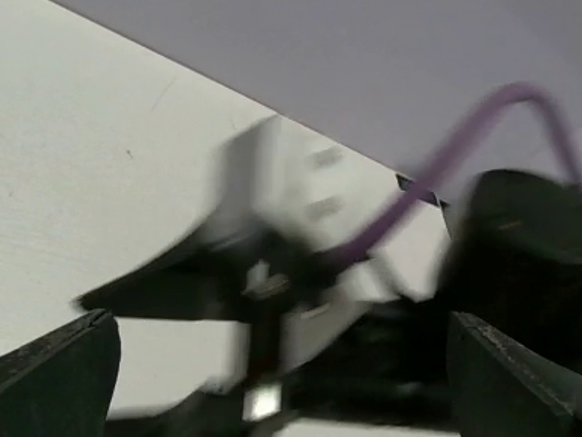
Camera distance of pixel (277, 185)? A rough figure will do. Answer in a sentence.
The z-distance from the camera to pixel (277, 185) is 170 mm.
Which has the larger depth value, pixel (579, 334) or pixel (162, 313)? Answer in a sentence.
Between pixel (579, 334) and pixel (162, 313), the one lying at greater depth is pixel (162, 313).
What depth does the camera see pixel (407, 64) at? A rough figure will do. Answer in a sentence.
The camera is separated from pixel (407, 64) by 797 mm.
From the camera's point of view, is pixel (192, 106) more than 1000 mm away?
no
For pixel (180, 318) and pixel (356, 340), which is farther from the camera? Answer in a sentence.
Of the two, pixel (180, 318) and pixel (356, 340), the farther is pixel (180, 318).
What's the distance between pixel (192, 106) and pixel (180, 318)? A rough figure will do. Answer in a sentence.
Pixel (180, 318) lies at a distance from pixel (192, 106) of about 469 mm.
Distance between pixel (579, 334) and pixel (356, 340) please
A rough figure will do. Answer in a sentence.
The 3D distance between pixel (579, 334) and pixel (356, 340) comes to 83 mm.
